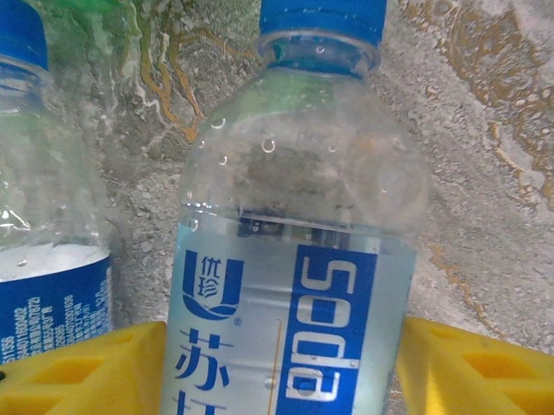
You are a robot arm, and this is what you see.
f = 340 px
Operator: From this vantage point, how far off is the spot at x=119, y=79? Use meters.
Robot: ~0.118 m
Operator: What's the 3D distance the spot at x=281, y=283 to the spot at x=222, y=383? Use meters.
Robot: ~0.024 m
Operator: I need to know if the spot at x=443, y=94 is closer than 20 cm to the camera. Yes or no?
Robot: Yes
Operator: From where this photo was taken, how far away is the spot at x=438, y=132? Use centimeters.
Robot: ~11.9 cm
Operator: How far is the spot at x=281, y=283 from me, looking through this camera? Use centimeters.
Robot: ~6.6 cm
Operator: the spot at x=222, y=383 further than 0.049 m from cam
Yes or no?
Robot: Yes
